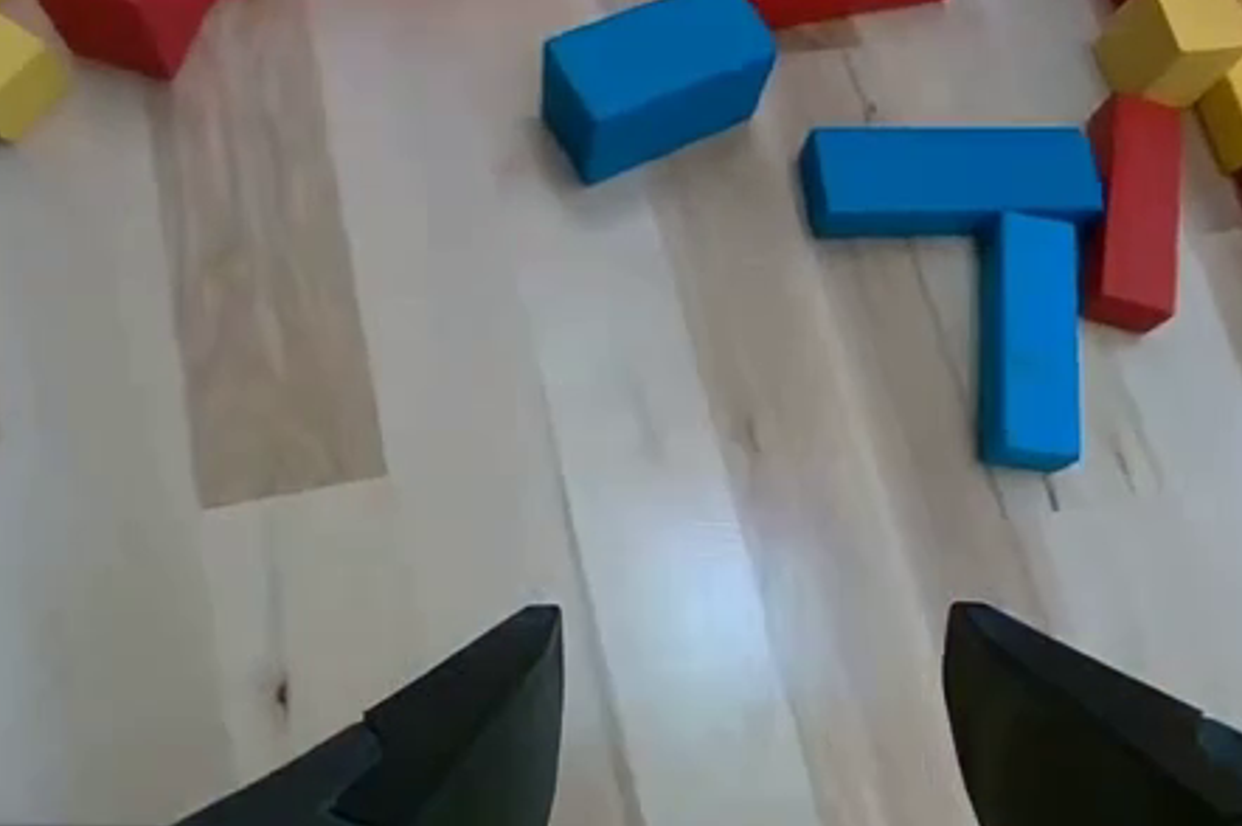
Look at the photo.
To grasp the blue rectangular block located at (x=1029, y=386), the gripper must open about 1.1 inches.
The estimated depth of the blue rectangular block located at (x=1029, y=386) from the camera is 10.1 inches.
